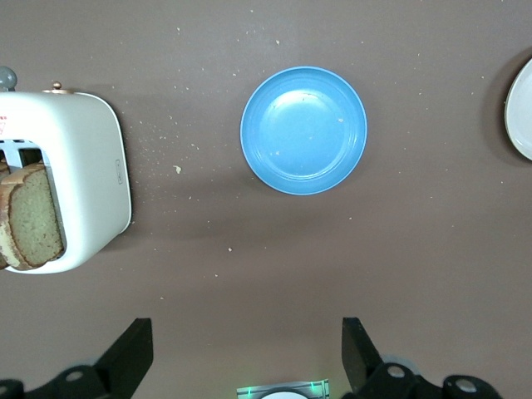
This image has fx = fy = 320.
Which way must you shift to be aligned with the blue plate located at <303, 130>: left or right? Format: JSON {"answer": "right"}
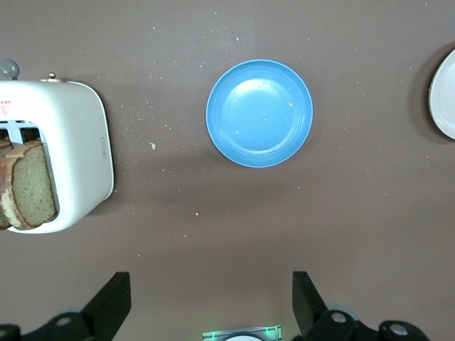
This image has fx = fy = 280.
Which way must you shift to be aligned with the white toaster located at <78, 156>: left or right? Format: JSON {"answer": "left"}
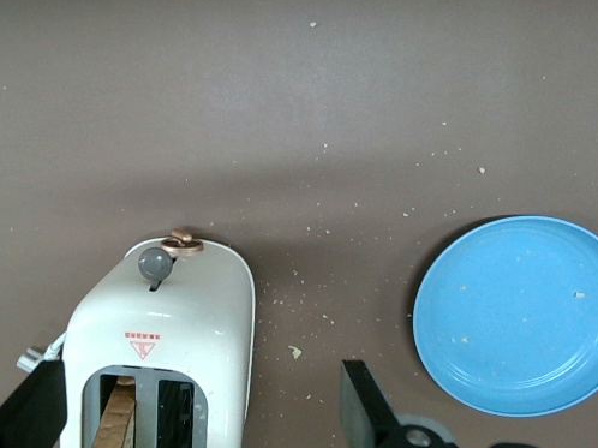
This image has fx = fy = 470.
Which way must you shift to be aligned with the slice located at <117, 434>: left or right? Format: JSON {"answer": "left"}
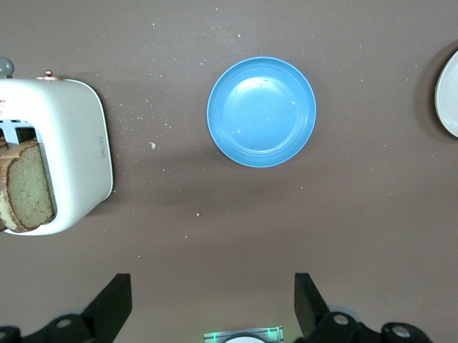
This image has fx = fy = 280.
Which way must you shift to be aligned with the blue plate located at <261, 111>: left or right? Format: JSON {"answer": "right"}
